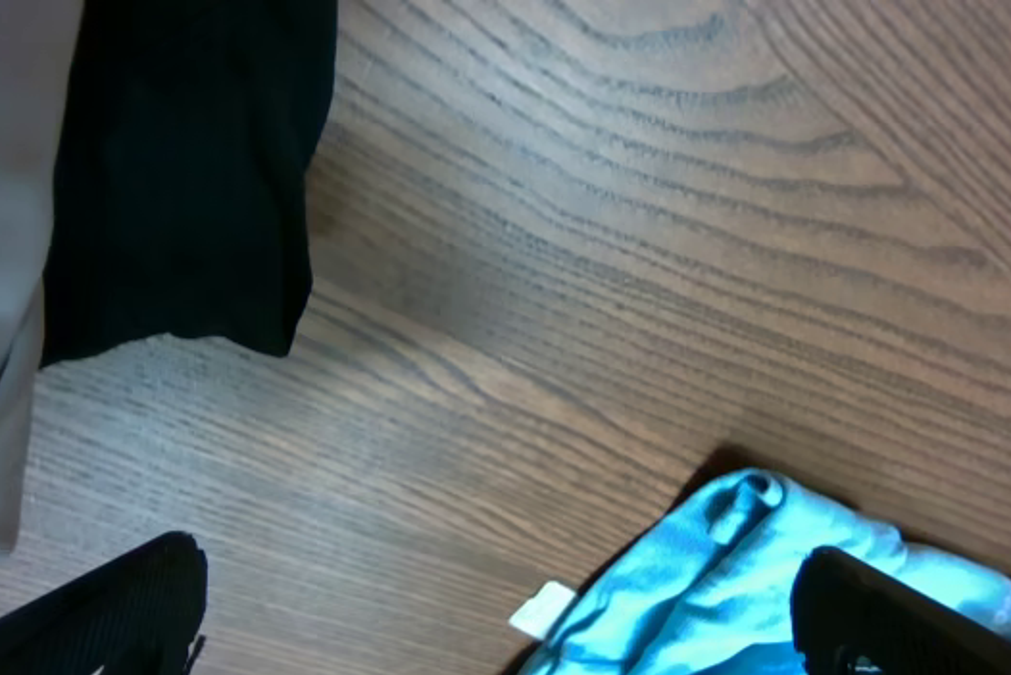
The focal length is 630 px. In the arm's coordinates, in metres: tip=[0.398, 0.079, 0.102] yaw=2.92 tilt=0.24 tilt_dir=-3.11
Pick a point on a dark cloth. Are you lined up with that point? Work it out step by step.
Dark cloth: pixel (200, 74)
Where the gripper would land: (419, 320)
Error right in the picture: about -0.040 m
Error up in the picture: about 0.069 m
Picture right, in the arm's axes = (cos(yaw), sin(yaw)) = (cos(2.92), sin(2.92)) = (-0.976, 0.220)
Picture up, in the arm's axes = (-sin(yaw), cos(yaw)) = (-0.220, -0.976)
Move = error right * picture right + error up * picture up = -0.040 * (-0.976, 0.220) + 0.069 * (-0.220, -0.976) = (0.024, -0.076) m
Target = tip + move = (0.398, 0.079) + (0.024, -0.076) = (0.422, 0.003) m
Length of the move = sqrt(0.024^2 + (-0.076)^2) = 0.080 m
Lined up (within 0.02 m)? 0.080 >= 0.02, so no
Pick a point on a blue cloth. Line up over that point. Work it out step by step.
Blue cloth: pixel (679, 625)
Where the gripper would land: (419, 320)
Error right in the picture: about 0.097 m
Error up in the picture: about -0.132 m
Picture right, in the arm's axes = (cos(yaw), sin(yaw)) = (cos(2.92), sin(2.92)) = (-0.976, 0.220)
Picture up, in the arm's axes = (-sin(yaw), cos(yaw)) = (-0.220, -0.976)
Move = error right * picture right + error up * picture up = 0.097 * (-0.976, 0.220) + (-0.132) * (-0.220, -0.976) = (-0.066, 0.150) m
Target = tip + move = (0.398, 0.079) + (-0.066, 0.150) = (0.332, 0.229) m
Length of the move = sqrt((-0.066)^2 + 0.150^2) = 0.164 m
Already lined up (within 0.02 m)? 0.164 >= 0.02, so no
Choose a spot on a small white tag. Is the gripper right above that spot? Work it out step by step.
Small white tag: pixel (537, 614)
Where the gripper would land: (419, 320)
Error right in the picture: about 0.043 m
Error up in the picture: about -0.132 m
Picture right, in the arm's axes = (cos(yaw), sin(yaw)) = (cos(2.92), sin(2.92)) = (-0.976, 0.220)
Picture up, in the arm's axes = (-sin(yaw), cos(yaw)) = (-0.220, -0.976)
Move = error right * picture right + error up * picture up = 0.043 * (-0.976, 0.220) + (-0.132) * (-0.220, -0.976) = (-0.013, 0.138) m
Target = tip + move = (0.398, 0.079) + (-0.013, 0.138) = (0.385, 0.217) m
Length of the move = sqrt((-0.013)^2 + 0.138^2) = 0.139 m
Lined up (within 0.02 m)? 0.139 >= 0.02, so no
